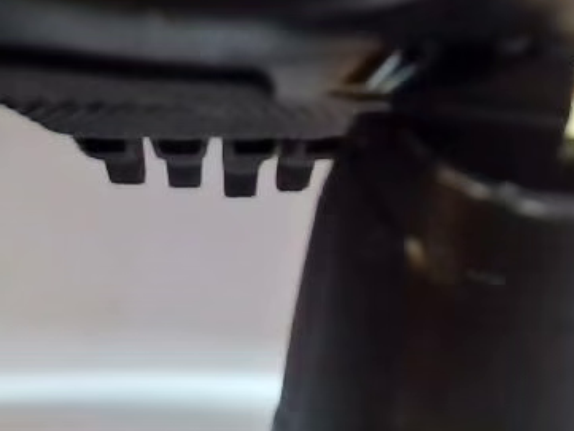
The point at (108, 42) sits 1.9 in from the camera.
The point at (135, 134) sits 3.1 in from the camera.
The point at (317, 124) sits 2.8 in from the camera.
